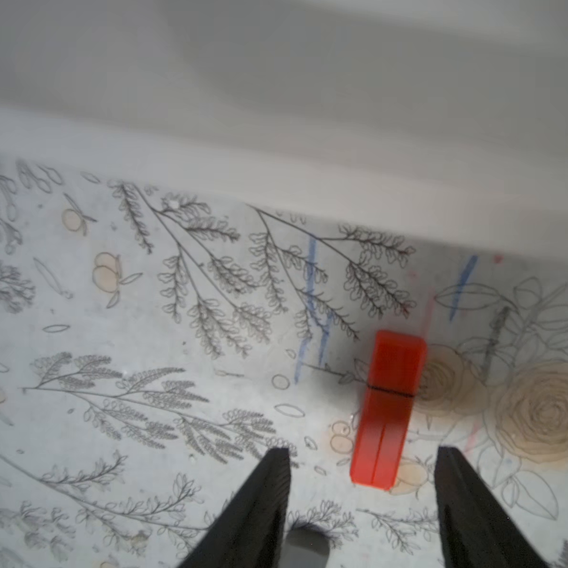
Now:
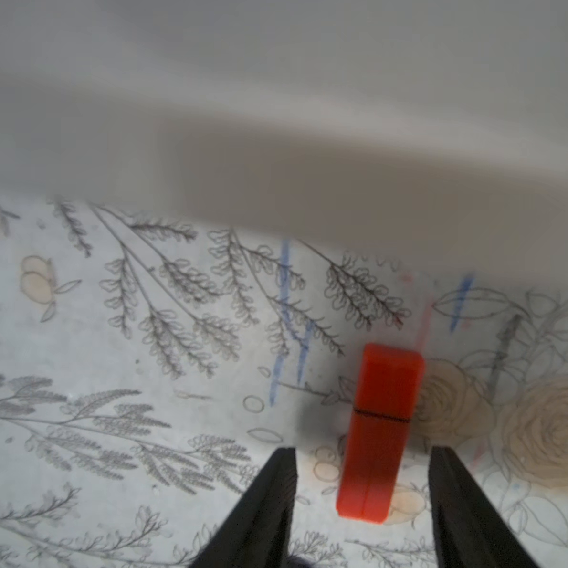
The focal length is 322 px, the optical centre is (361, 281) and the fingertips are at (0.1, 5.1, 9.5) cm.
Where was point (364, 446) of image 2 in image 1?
[374, 421]
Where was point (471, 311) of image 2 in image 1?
[467, 303]
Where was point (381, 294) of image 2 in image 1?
[391, 288]
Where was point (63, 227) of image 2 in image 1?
[131, 229]
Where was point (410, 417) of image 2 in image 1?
[414, 396]
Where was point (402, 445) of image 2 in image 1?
[407, 420]
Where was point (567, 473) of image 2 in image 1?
[553, 450]
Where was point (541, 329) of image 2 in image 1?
[527, 319]
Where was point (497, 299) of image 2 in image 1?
[489, 293]
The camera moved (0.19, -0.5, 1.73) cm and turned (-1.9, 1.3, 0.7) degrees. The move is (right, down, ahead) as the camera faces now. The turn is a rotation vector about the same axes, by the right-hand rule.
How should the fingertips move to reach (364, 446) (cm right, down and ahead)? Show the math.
Same point in image 1: (374, 421)
Lens distortion: small
Corrected for the turn = (374, 421) rotated by (1.9, -1.3, -0.7) degrees = (368, 408)
Disparity in y = 408 - 446 = -38 px
Pixels from centre = 408 - 281 = 127 px
Depth = (focal length * move down - pixels from centre * move ahead) / disparity = (322 * (-0.5) - 127 * 1.73) / (-38) = (-161 - 219.71) / (-38) = -380.71 / (-38) = 10.0 cm
Right of the camera ~ 0.1 cm
Down from the camera ~ 4.8 cm
Offset = (right, down, depth) - fingertips = (0.1, 4.8, 10.0) - (0.1, 5.1, 9.5) = (0.0, -0.3, 0.5) cm
Is that point where the fingertips would close? maybe
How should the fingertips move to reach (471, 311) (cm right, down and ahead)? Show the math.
Same point in image 1: (467, 303)
Lens distortion: small
Corrected for the turn = (467, 303) rotated by (1.9, -1.3, -0.7) degrees = (459, 291)
Disparity in y = 291 - 311 = -20 px
Pixels from centre = 291 - 281 = 10 px
Depth = (focal length * move down - pixels from centre * move ahead) / disparity = (322 * (-0.5) - 10 * 1.73) / (-20) = (-161 - 17.3) / (-20) = -178.3 / (-20) = 8.9 cm
Right of the camera = (x - centre x) * depth / focal length = (471 - 361) * 8.9 / 322 = 3.0 cm
Down from the camera = (y - centre y) * depth / focal length = (311 - 281) * 8.9 / 322 = 0.8 cm
Offset = (right, down, depth) - fingertips = (3.0, 0.8, 8.9) - (0.1, 5.1, 9.5) = (2.9, -4.3, -0.6) cm
Is that point where the fingertips would close? no
